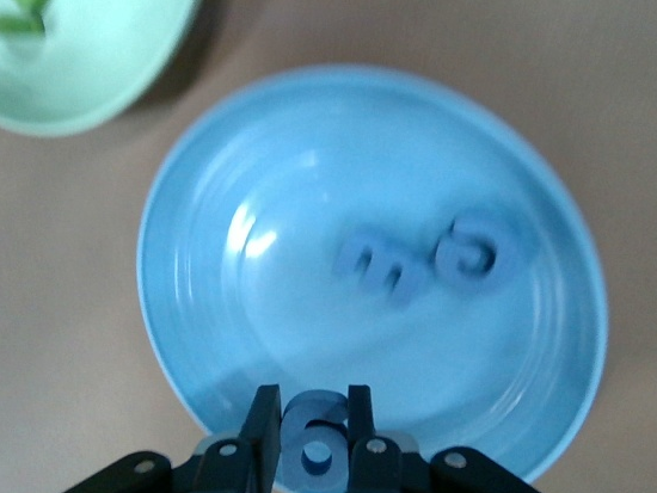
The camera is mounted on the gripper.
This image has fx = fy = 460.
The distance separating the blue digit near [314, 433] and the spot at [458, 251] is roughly 8.7 cm.
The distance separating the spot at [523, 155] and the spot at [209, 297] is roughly 15.5 cm.
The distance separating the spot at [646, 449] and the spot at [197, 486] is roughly 18.8 cm.
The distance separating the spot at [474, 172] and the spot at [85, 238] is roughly 22.0 cm.
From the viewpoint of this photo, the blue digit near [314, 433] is 14.7 cm away.
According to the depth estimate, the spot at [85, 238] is 27.1 cm from the camera.
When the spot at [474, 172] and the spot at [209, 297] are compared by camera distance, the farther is the spot at [209, 297].
